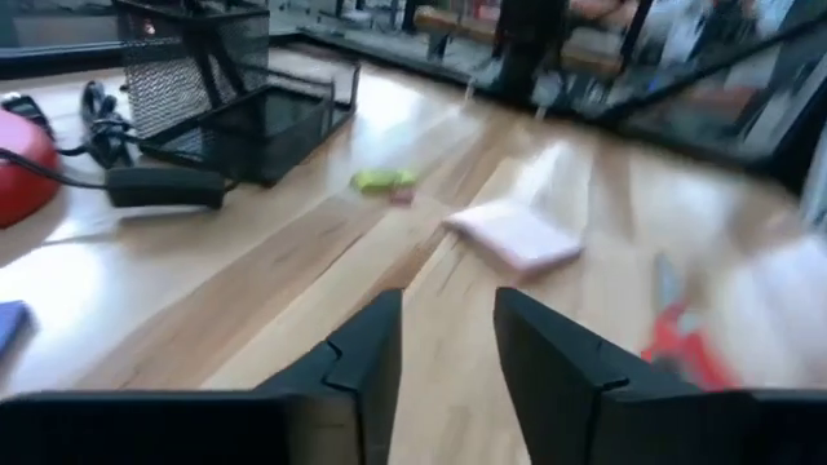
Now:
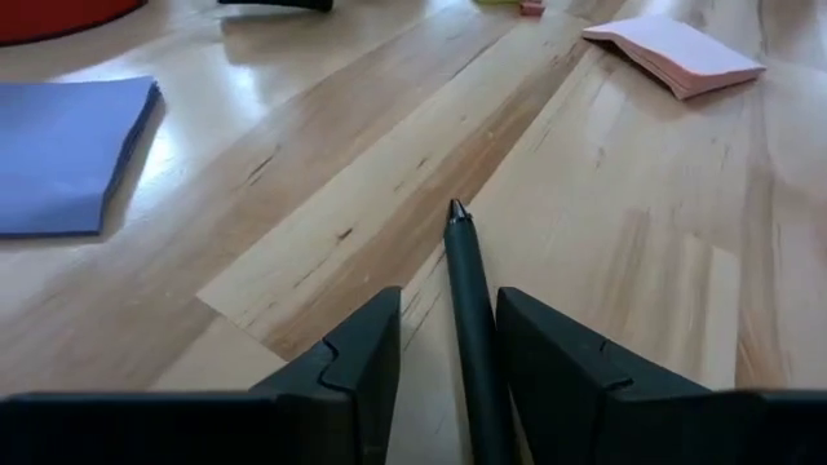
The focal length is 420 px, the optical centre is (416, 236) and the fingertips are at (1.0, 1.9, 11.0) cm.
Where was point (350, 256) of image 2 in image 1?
out of view
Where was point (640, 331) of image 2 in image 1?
out of view
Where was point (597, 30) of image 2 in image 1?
[453, 220]
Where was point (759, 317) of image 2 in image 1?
out of view
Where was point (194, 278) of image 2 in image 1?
out of view
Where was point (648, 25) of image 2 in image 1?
[496, 212]
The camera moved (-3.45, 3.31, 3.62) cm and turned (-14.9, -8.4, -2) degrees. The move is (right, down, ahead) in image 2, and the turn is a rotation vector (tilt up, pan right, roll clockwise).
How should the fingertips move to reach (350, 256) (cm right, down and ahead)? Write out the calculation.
Same point in image 1: out of view, so can't triangulate
Depth ~ 12.4 cm
Right of the camera = (x - centre x) * depth / focal length = (350 - 416) * 12.4 / 420 = -1.9 cm
Down from the camera = (y - centre y) * depth / focal length = (256 - 236) * 12.4 / 420 = 0.6 cm
Offset = (right, down, depth) - fingertips = (-1.9, 0.6, 12.4) - (1.0, 1.9, 11.0) = (-2.9, -1.3, 1.4) cm
Would closing now pinch that exact spot? no
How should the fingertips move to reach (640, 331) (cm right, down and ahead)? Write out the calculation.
Same point in image 1: out of view, so can't triangulate
Depth ~ 11.9 cm
Right of the camera = (x - centre x) * depth / focal length = (640 - 416) * 11.9 / 420 = 6.3 cm
Down from the camera = (y - centre y) * depth / focal length = (331 - 236) * 11.9 / 420 = 2.7 cm
Offset = (right, down, depth) - fingertips = (6.3, 2.7, 11.9) - (1.0, 1.9, 11.0) = (5.3, 0.8, 0.9) cm
Would closing now pinch that exact spot? no
